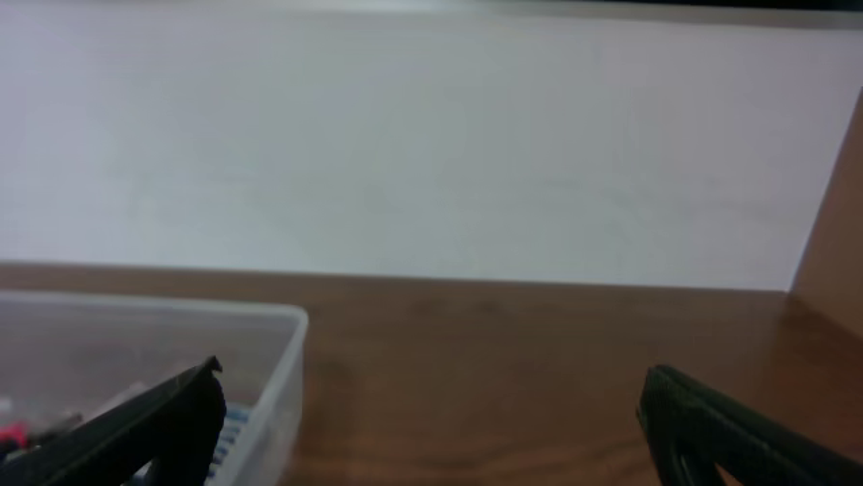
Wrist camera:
(1) On which side, left or right, of the fingers is the container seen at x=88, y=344?
Solution: Left, judging by the image.
(2) How far forward is the container, measured from the fingertips along where the gripper points, in m?
Solution: Looks like 0.213m.
